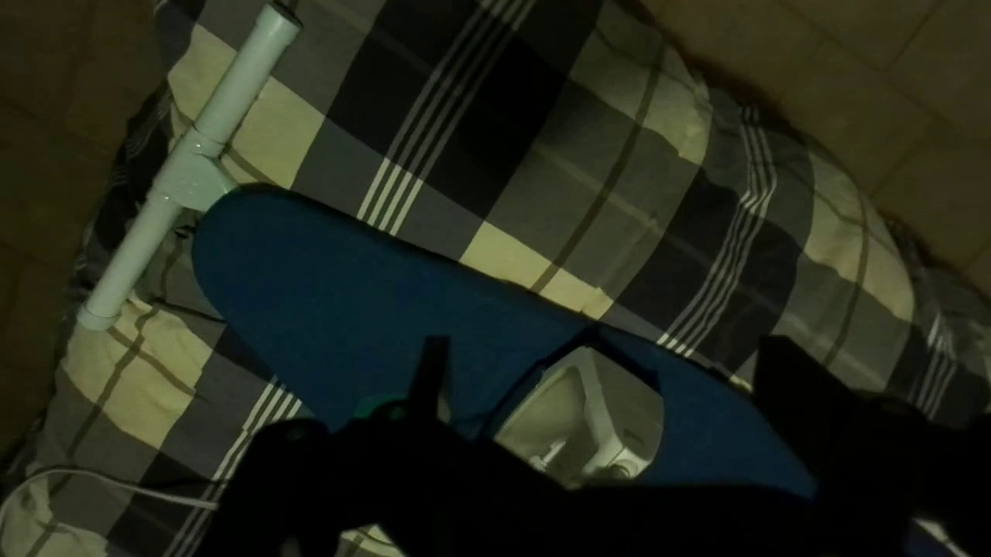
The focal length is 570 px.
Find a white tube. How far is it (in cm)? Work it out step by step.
Position in the image: (276, 24)
Edges: (232, 64), (264, 84)
Size in pixels = √((264 − 232)² + (84 − 64)²) = 38 px
Physical size ≈ 3.1 cm
Depth = focal length × physical size / size in pixels = 570 × 3.1 / 38 = 46.5 cm
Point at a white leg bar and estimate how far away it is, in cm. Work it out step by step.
Position in the image: (194, 180)
Edges: (168, 157), (223, 193)
Size in pixels = √((223 − 168)² + (193 − 157)²) = 66 px
Physical size ≈ 5.8 cm
Depth = focal length × physical size / size in pixels = 570 × 5.8 / 66 = 50.1 cm
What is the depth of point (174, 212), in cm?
51.9
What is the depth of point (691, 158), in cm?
51.6
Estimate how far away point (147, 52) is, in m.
1.124
